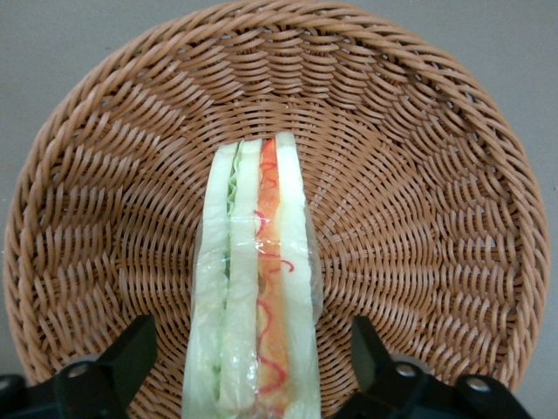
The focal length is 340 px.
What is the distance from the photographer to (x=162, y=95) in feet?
0.617

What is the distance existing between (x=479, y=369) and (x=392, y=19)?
22.9 centimetres

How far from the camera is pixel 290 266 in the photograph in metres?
0.141

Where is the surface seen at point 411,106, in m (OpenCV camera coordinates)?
(0.074, -0.061, 0.192)

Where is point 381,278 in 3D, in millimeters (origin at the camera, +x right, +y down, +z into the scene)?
(66, 42, 223)

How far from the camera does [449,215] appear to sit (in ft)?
0.714

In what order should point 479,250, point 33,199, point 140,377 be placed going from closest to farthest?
point 140,377 → point 33,199 → point 479,250

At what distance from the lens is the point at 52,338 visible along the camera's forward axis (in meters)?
0.188

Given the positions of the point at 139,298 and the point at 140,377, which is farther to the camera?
the point at 139,298

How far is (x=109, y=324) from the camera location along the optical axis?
8.52 inches

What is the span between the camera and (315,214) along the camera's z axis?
0.220m

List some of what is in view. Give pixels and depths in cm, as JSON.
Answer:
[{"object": "round reddish-brown basket", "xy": [410, 193], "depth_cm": 22.0}, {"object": "sandwich", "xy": [254, 289], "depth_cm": 13.4}]

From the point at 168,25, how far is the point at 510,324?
0.245m

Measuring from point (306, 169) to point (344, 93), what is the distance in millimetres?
51

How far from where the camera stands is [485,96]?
0.571 ft

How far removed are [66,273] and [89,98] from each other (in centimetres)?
10.3

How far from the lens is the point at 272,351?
122mm

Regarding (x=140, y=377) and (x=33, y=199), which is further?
(x=33, y=199)
